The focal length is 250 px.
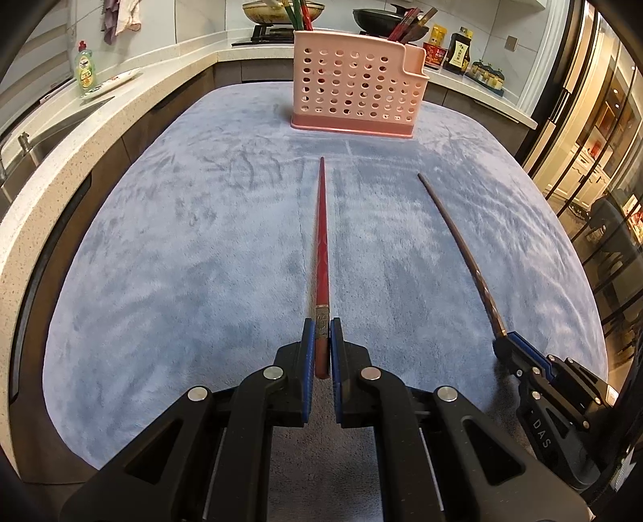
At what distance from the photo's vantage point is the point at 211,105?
1.180ft

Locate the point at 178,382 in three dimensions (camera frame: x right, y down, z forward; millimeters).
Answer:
(-93, 79, 126)

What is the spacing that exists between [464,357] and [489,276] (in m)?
0.09

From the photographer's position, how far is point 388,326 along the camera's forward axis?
0.537 feet

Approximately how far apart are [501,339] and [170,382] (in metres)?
0.24

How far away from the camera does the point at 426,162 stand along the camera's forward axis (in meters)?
0.29

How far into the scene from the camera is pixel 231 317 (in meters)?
0.16

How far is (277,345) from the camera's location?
5.89 inches

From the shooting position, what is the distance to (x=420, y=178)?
26.6 cm

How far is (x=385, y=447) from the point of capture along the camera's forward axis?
0.143 ft

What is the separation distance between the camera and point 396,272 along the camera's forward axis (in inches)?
7.42

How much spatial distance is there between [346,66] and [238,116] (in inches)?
7.45

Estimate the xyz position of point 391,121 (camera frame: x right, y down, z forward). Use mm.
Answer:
(98, -199, 303)

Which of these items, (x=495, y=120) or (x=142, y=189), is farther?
(x=495, y=120)

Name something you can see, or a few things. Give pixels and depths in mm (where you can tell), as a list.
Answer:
- blue cloth (200, 240): 189 mm
- green soap bottle (85, 68)
- red chopstick (321, 240): 199 mm
- pink perforated utensil holder (357, 88): 260 mm
- countertop (80, 133)

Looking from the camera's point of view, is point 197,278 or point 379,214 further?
point 379,214

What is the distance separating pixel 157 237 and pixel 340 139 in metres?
0.25
